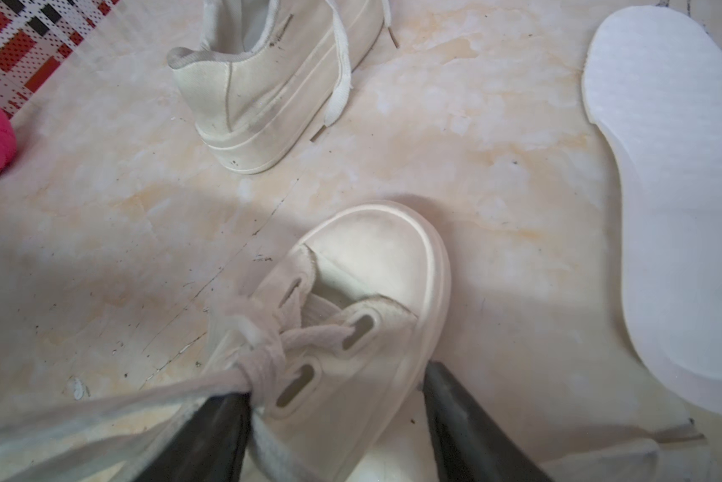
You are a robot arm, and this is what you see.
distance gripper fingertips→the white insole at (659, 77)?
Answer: 0.271 meters
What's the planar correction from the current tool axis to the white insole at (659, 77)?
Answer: right 0.211 meters / up 0.087 meters
